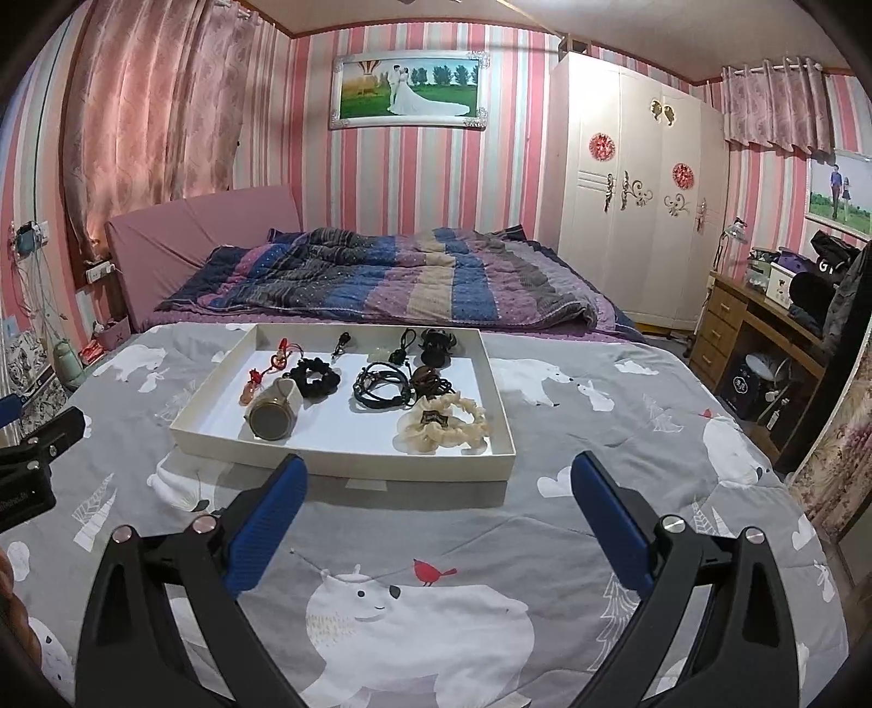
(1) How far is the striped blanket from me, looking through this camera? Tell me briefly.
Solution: The z-distance from the camera to the striped blanket is 152.5 centimeters.
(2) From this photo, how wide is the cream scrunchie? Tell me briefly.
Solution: From the image, the width of the cream scrunchie is estimated at 5.0 centimeters.
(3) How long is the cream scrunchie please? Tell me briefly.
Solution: End to end, the cream scrunchie spans about 9.0 centimeters.
